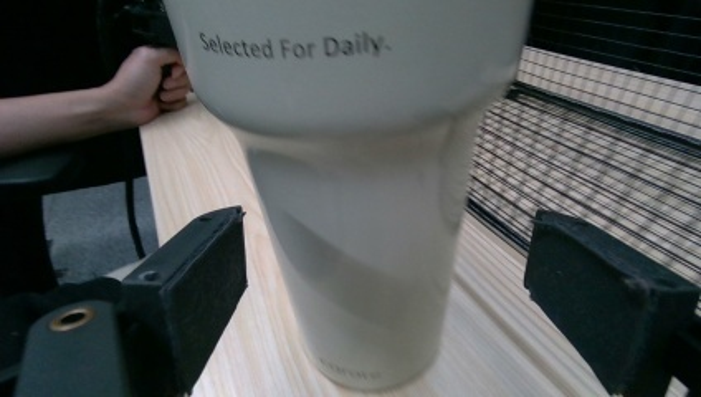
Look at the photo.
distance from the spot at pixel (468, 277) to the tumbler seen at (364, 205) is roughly 14.6 centimeters
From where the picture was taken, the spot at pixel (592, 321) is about 7.3 centimeters away.
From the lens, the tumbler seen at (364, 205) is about 10.3 centimeters away.
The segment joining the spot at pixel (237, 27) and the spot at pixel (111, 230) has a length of 155.1 centimeters.
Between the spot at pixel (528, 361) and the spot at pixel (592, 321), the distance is 12.4 centimeters.
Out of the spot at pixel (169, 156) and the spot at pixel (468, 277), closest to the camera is the spot at pixel (468, 277).
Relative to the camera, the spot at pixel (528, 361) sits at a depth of 17.7 centimeters.
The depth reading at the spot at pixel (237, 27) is 7.5 centimeters.
